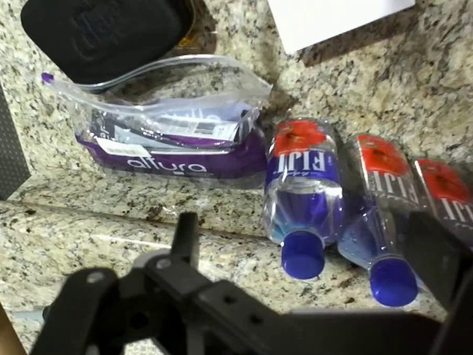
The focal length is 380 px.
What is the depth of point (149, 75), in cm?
39.8
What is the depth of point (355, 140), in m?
0.392
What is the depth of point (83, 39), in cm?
32.6
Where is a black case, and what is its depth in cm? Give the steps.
Location: (105, 36)
Opposite edges: (33, 42), (179, 42)
Span in the image = 179 - 33 = 146 px
Real span ≈ 13.0 cm
Depth = focal length * real span / span in the image = 380 * 13.0 / 146 = 33.8 cm
